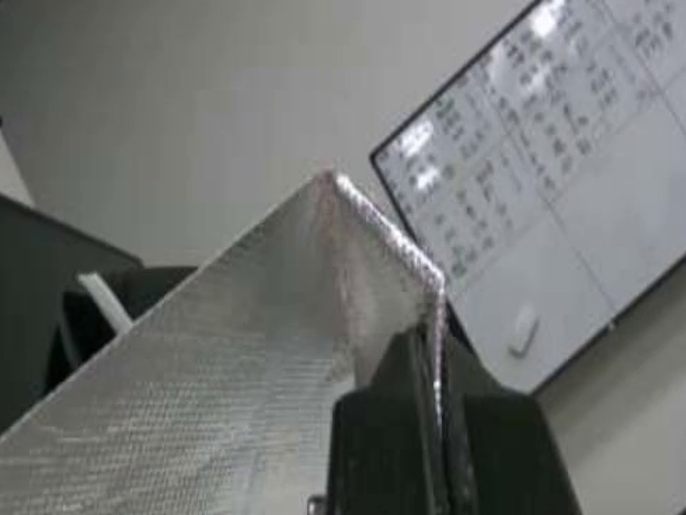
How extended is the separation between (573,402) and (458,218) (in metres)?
0.77

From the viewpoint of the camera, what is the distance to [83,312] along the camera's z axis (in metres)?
1.23

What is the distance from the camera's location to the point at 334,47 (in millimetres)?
2873

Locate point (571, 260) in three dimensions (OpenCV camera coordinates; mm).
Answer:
(822, 12, 2445)

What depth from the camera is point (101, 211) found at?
2.98 metres

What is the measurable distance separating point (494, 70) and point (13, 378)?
1987 millimetres

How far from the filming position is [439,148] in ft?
8.38

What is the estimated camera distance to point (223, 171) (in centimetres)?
290.5

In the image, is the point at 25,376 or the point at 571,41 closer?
the point at 25,376

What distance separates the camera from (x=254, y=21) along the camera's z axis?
2942 millimetres

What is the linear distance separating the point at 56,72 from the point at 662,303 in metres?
2.65

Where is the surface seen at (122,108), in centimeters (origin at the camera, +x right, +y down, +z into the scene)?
(-92.9, -46.3, 300.8)

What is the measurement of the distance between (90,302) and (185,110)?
5.877 feet

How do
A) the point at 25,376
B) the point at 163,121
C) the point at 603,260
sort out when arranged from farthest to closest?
the point at 163,121 > the point at 603,260 > the point at 25,376

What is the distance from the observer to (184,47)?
9.791 feet

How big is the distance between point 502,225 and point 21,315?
179.1cm

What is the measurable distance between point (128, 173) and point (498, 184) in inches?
60.76

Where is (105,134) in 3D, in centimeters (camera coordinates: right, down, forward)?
(-100.3, -38.4, 300.8)

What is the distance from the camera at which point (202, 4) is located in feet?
9.80

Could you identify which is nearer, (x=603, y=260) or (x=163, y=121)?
(x=603, y=260)

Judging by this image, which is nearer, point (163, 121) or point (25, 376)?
point (25, 376)

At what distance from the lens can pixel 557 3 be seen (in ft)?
8.32

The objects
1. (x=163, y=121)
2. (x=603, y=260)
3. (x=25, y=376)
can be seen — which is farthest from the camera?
(x=163, y=121)
